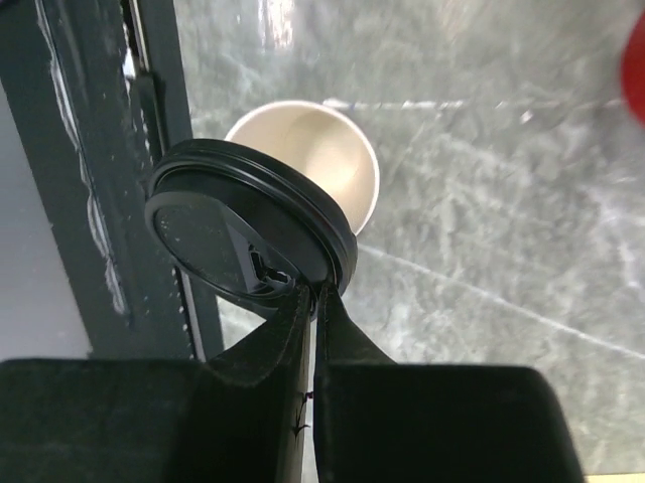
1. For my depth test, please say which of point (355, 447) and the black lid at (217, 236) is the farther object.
the black lid at (217, 236)
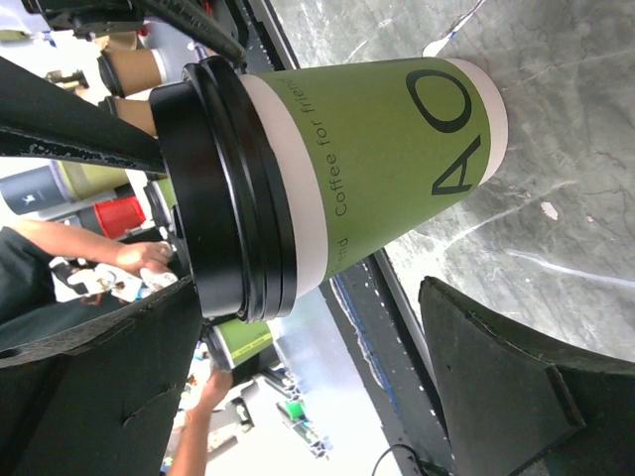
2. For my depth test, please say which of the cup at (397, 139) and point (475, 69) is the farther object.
point (475, 69)
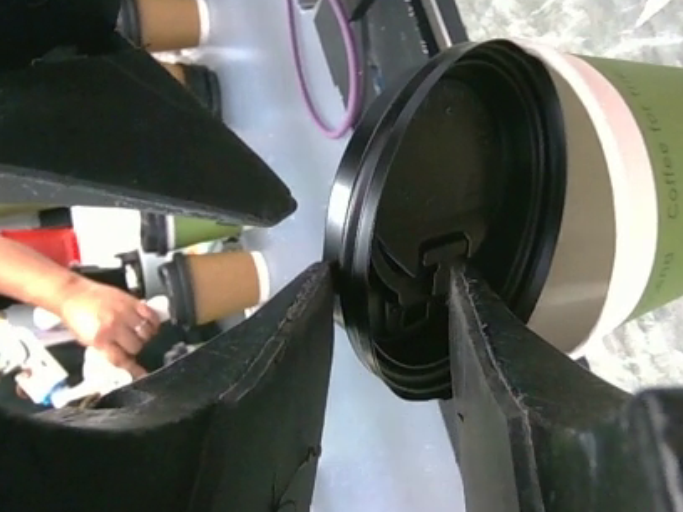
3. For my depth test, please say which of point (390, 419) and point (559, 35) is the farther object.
point (390, 419)
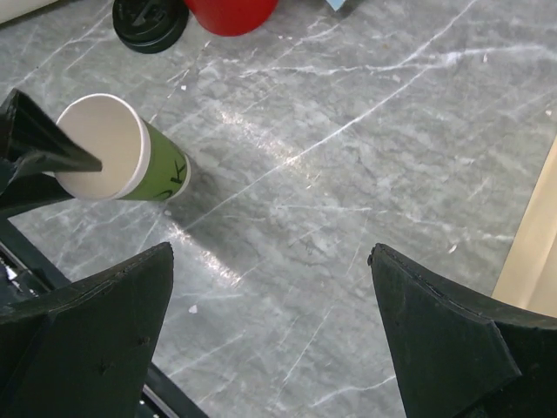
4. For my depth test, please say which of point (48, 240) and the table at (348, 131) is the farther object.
point (48, 240)
